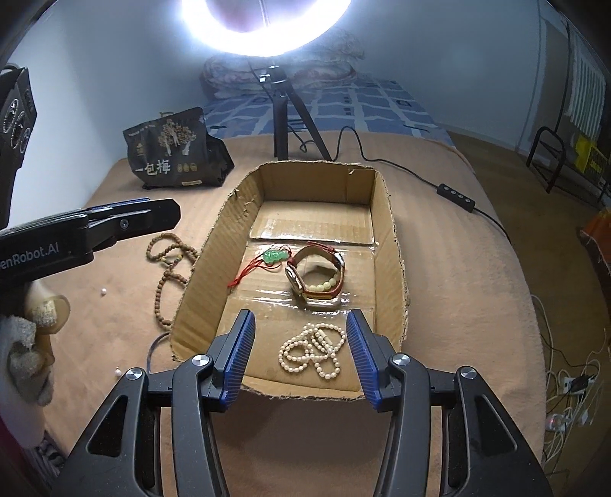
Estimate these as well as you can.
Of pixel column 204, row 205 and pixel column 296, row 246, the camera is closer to pixel column 296, row 246.
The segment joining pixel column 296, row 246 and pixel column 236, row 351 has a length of 204 mm.
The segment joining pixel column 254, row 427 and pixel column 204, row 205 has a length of 329 mm.
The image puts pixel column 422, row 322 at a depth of 210 mm.
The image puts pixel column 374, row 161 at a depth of 402 mm.
